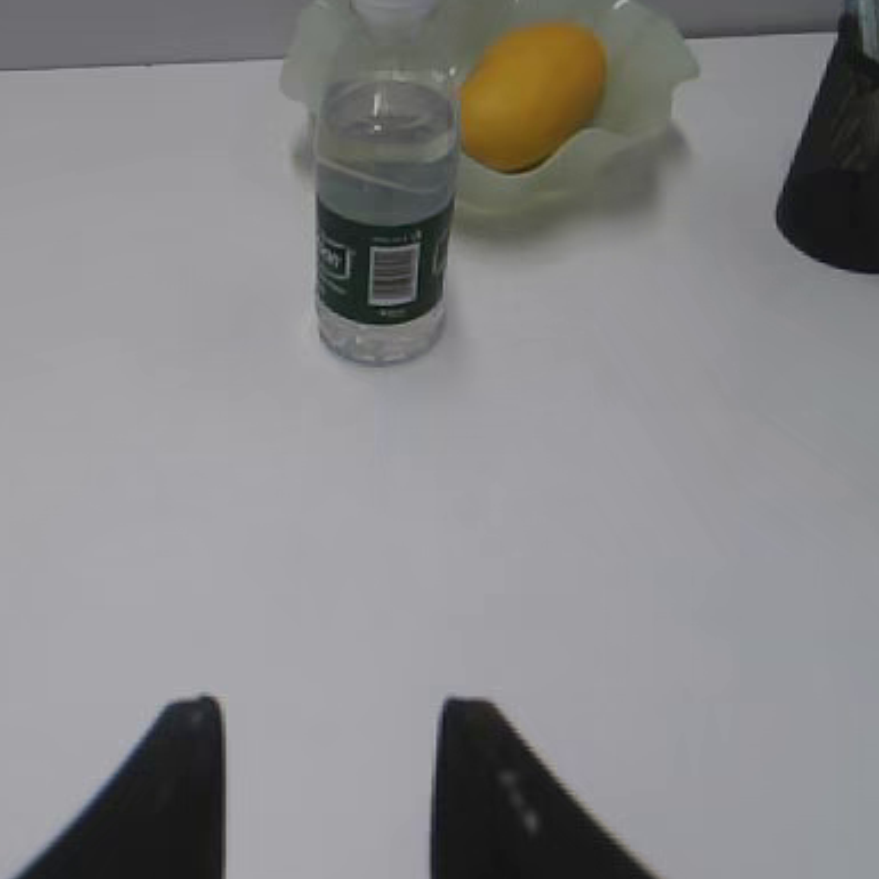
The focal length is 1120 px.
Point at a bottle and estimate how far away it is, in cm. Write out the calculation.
Location: (389, 103)
Edges: (316, 168), (455, 168)
Apparent span = 455 − 316 = 139 px
True span ≈ 5.4 cm
Depth = focal length × true span / apparent span = 1120 × 5.4 / 139 = 43.5 cm
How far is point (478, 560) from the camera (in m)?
0.43
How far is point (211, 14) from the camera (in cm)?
67.2
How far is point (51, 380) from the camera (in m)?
0.50
